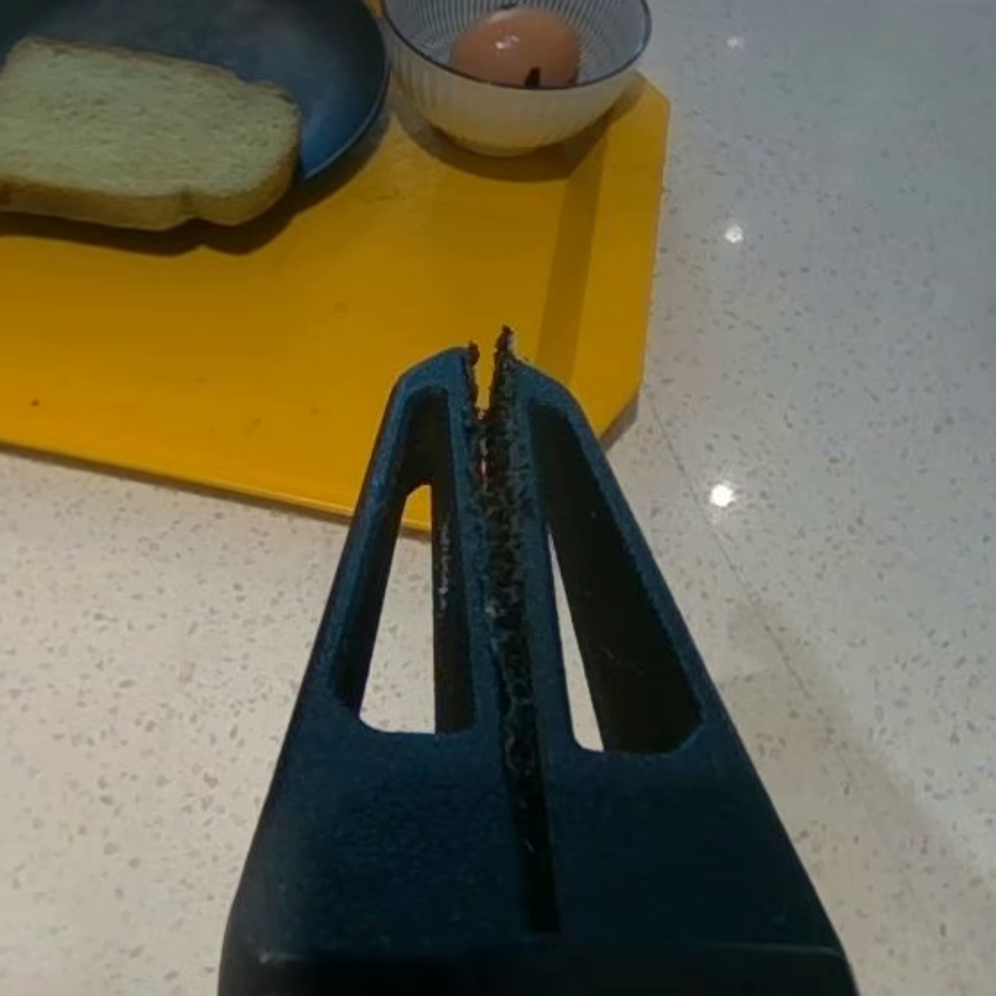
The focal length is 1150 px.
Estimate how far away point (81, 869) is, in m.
0.336
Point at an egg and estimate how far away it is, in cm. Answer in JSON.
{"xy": [516, 47], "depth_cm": 49.9}
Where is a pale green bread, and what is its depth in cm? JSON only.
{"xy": [119, 137], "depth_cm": 47.0}
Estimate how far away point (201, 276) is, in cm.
46.8
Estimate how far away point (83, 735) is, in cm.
35.9
